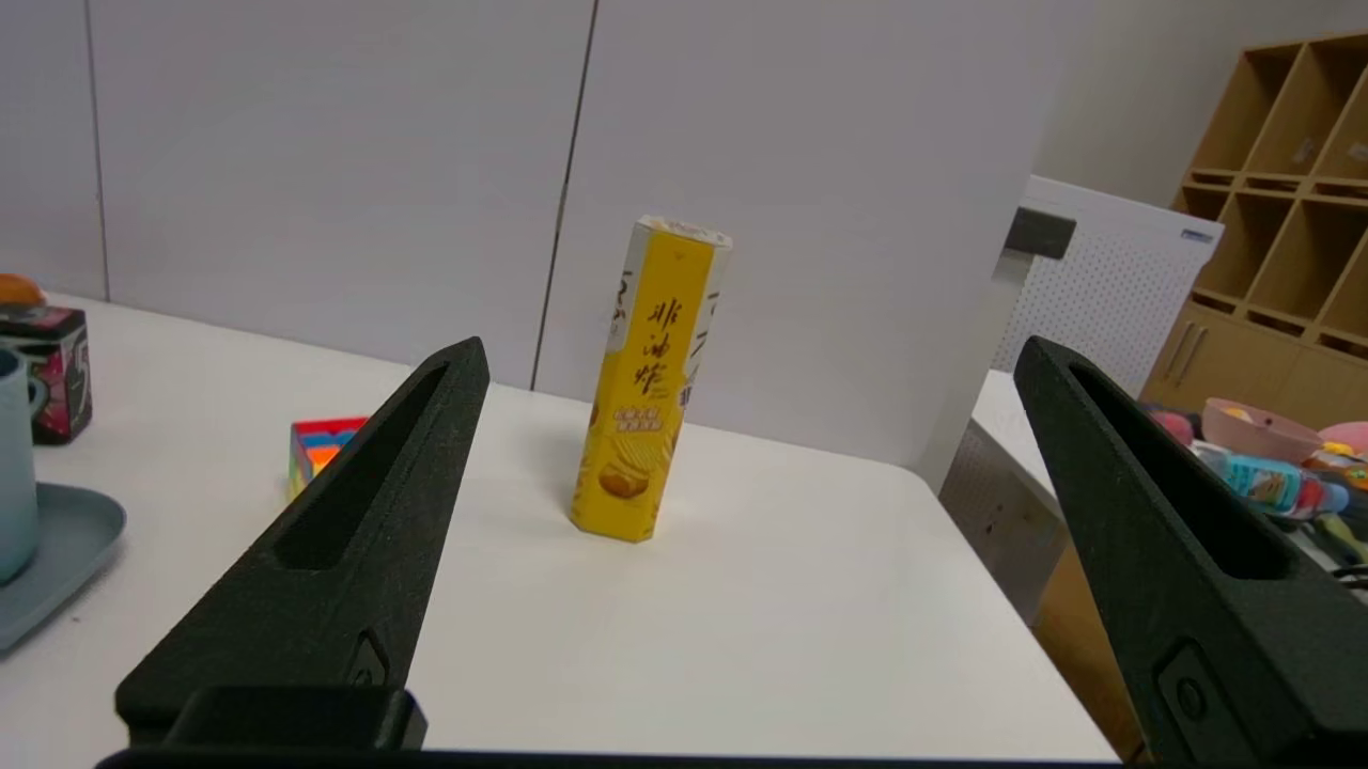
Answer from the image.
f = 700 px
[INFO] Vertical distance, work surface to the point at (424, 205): 15 cm.
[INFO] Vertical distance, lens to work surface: 27 cm.
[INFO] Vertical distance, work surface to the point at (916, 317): 15 cm.
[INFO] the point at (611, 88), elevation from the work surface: 29 cm.
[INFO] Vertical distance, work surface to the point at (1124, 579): 23 cm.
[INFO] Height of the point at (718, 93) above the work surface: 30 cm.
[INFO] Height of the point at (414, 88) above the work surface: 25 cm.
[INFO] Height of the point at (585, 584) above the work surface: 0 cm.
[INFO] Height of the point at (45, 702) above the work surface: 0 cm.
